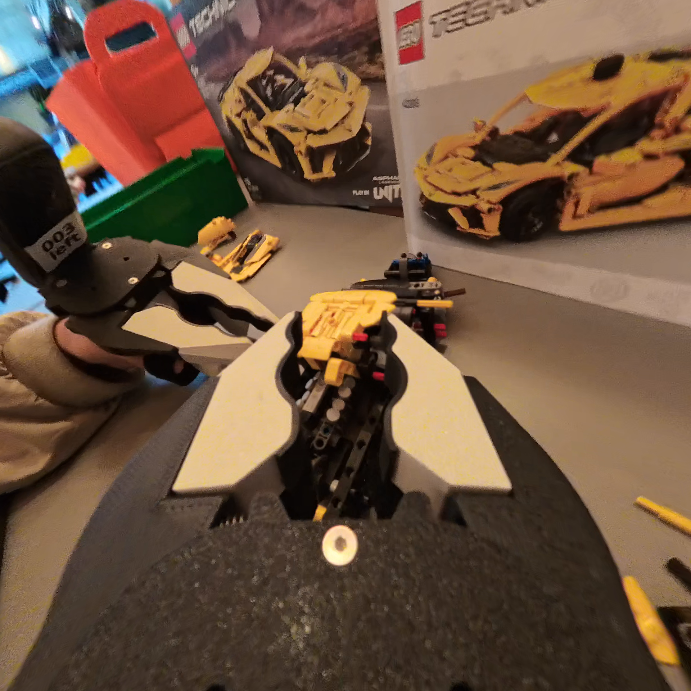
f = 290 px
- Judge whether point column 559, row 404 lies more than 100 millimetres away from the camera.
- yes
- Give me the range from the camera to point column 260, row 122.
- around 429 millimetres
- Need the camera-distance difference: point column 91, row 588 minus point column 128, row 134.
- around -557 millimetres
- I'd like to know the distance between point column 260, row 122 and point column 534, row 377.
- around 493 millimetres
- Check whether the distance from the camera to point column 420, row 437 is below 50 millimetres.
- no
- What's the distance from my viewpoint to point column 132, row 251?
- around 214 millimetres
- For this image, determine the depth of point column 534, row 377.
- around 187 millimetres
